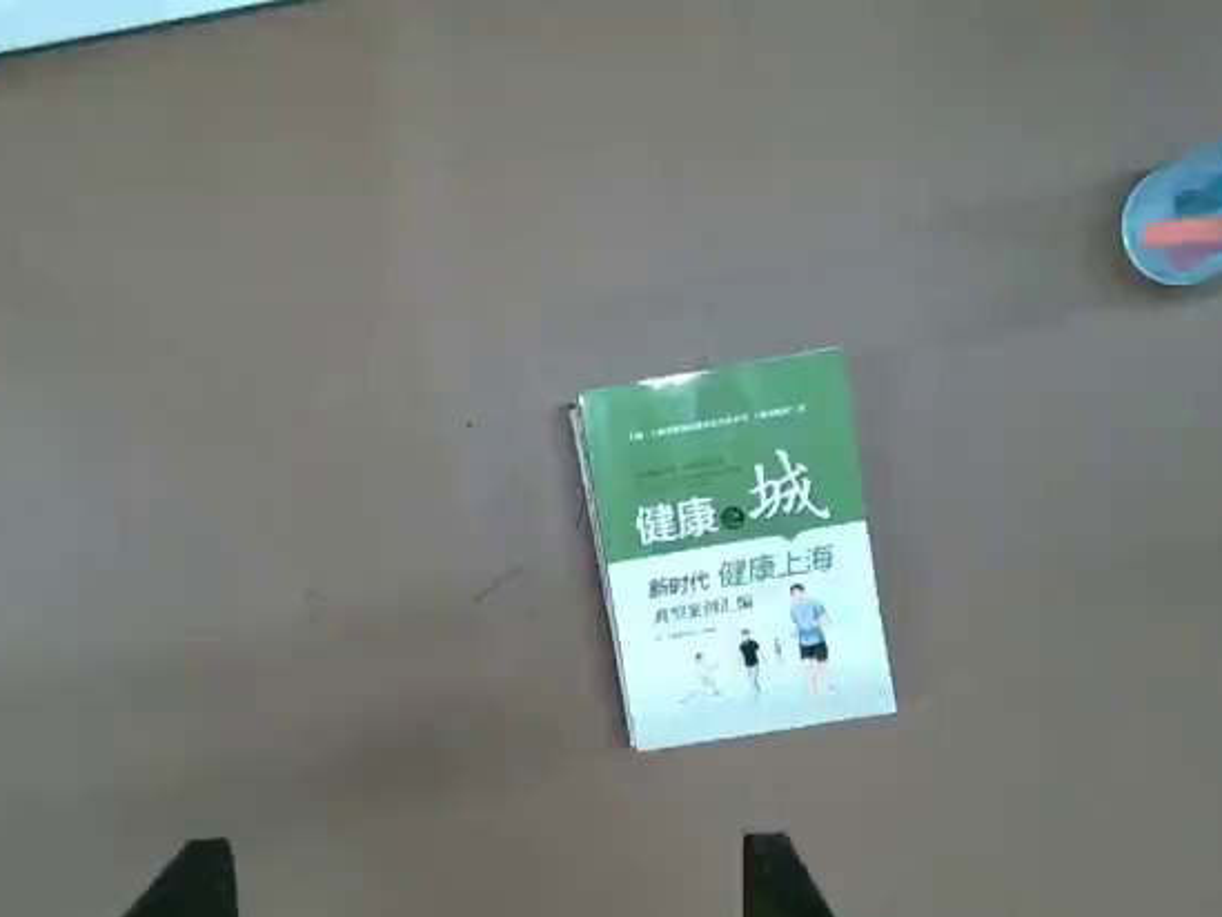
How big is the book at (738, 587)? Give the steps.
Actual span ≈ 24.0 cm
Opposite edges: (705, 371), (762, 734)
Span in the image = √((762 - 705)² + (734 - 371)²) = 367 px
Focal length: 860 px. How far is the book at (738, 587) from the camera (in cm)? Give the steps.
Depth = focal length · actual span / span in the image = 860 · 24.0 / 367 = 56.2 cm
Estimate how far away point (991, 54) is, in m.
0.586
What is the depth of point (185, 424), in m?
0.599
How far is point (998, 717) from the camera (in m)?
0.609
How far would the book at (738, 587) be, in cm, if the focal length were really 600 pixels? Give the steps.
Depth = focal length · actual span / span in the image = 600 · 24.0 / 367 = 39.2 cm
